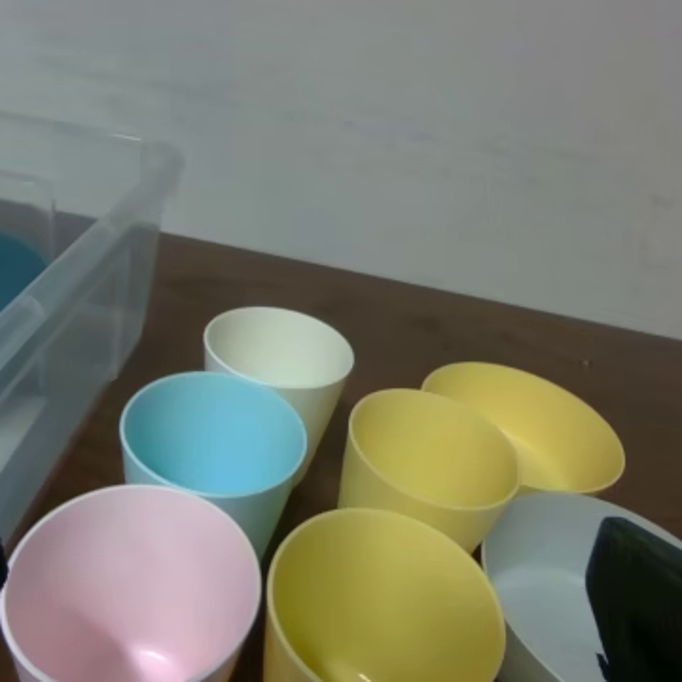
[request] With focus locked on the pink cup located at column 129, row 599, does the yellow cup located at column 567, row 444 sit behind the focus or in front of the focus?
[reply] behind the focus
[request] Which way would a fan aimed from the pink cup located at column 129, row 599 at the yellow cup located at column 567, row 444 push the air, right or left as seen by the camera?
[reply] right
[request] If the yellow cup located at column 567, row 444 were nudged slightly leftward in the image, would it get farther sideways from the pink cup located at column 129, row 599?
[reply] no
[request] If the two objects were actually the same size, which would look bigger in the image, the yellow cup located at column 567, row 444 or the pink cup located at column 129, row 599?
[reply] the pink cup
